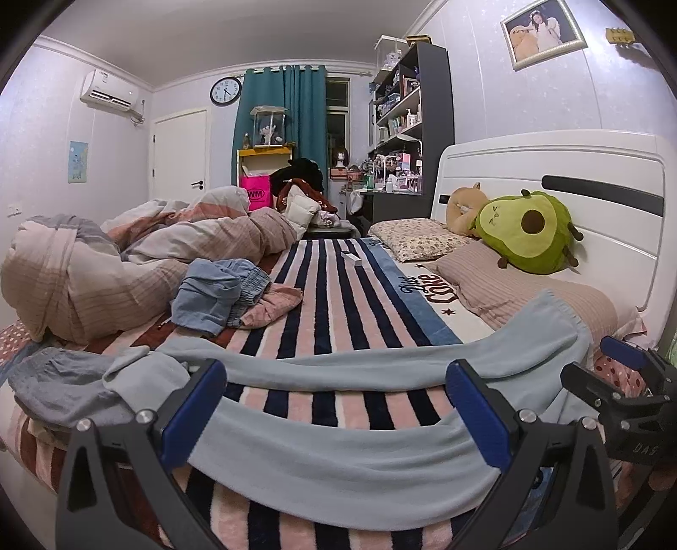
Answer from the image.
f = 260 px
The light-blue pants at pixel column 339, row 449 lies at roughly 10.1 inches from the camera.
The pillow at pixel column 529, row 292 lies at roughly 20.0 inches from the camera.
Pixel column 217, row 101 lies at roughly 94.0 inches from the camera.
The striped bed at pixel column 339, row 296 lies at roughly 28.5 inches from the camera.
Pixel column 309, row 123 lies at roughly 101.7 inches from the camera.
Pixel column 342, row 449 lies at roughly 10.1 inches from the camera.
